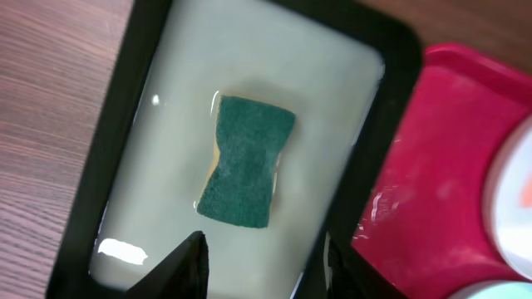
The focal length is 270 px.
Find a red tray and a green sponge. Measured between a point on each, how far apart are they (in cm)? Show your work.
Red tray: pixel (420, 237), depth ~ 24.6 cm
Green sponge: pixel (253, 123), depth ~ 18.7 cm
Offset in the image plane ~ 18.0 cm
Depth offset = 24.6 - 18.7 = 5.9 cm
Distance = sqrt(offset in the image plane**2 + depth offset**2) = sqrt(18.0**2 + 5.9**2) = 18.9 cm
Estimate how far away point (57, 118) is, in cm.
20.0
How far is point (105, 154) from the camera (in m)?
0.18
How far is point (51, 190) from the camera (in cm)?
20.6
